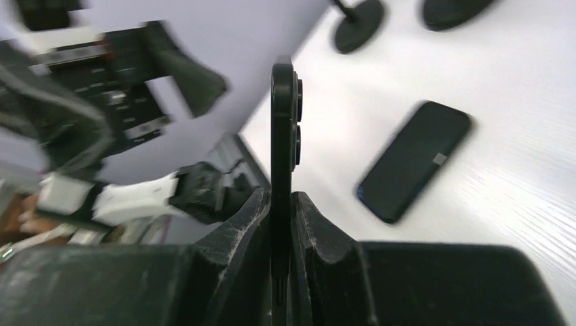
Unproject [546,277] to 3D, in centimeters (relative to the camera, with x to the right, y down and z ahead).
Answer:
(20.7, 9.2, 23.0)

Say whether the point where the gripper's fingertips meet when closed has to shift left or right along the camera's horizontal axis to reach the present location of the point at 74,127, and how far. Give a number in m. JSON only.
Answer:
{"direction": "left", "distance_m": 0.150}

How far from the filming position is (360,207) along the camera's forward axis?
383 mm

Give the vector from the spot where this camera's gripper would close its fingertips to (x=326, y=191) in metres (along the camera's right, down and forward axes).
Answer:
(0.063, 0.026, 0.291)

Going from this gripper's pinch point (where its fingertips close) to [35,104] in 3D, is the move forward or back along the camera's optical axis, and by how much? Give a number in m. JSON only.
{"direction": "forward", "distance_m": 0.059}

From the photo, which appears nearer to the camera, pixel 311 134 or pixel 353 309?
pixel 353 309

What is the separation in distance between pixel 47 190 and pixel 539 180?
63.7cm

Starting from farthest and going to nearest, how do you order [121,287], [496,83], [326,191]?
[326,191]
[496,83]
[121,287]

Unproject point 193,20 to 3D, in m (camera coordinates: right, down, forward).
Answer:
(-0.194, -0.296, 0.611)

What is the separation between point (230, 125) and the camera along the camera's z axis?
0.759 metres

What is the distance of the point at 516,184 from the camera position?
26.9 centimetres

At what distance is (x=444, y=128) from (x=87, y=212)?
0.584 m

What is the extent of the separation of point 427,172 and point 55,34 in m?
0.384

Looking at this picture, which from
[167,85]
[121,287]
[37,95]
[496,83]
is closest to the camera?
[121,287]

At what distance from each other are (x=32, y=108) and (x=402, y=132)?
37.0 centimetres

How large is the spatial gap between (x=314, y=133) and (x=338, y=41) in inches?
7.44

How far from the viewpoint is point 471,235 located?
10.97 inches

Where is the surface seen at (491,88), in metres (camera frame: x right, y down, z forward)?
(0.229, -0.081, 0.322)

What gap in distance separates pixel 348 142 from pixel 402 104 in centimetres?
9.3

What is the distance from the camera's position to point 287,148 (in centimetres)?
10.7

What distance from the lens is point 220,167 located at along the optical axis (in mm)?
718

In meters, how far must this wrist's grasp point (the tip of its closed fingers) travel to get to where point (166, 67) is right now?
0.200

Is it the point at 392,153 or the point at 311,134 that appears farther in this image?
the point at 311,134

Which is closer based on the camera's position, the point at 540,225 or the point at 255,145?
the point at 540,225

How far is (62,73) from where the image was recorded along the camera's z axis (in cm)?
24.2

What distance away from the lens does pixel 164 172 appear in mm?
755

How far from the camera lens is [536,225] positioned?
9.70 inches
